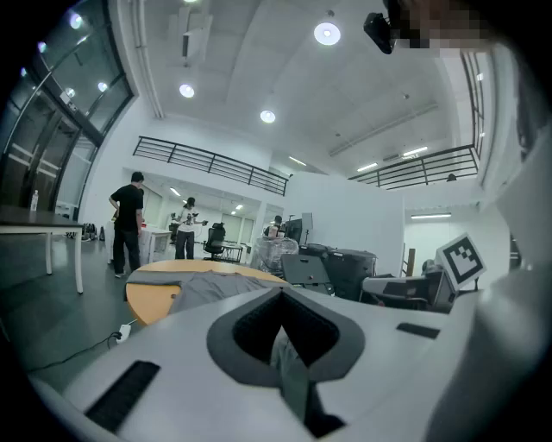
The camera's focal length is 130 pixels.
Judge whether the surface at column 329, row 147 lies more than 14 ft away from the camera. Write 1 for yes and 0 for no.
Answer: 1
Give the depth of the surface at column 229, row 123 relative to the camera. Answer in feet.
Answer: About 14.0 ft.
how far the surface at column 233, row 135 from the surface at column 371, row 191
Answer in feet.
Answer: About 17.1 ft.
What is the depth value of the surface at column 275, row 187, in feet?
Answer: 17.0 ft or so.
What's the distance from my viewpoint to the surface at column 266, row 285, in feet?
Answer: Looks like 2.7 ft.
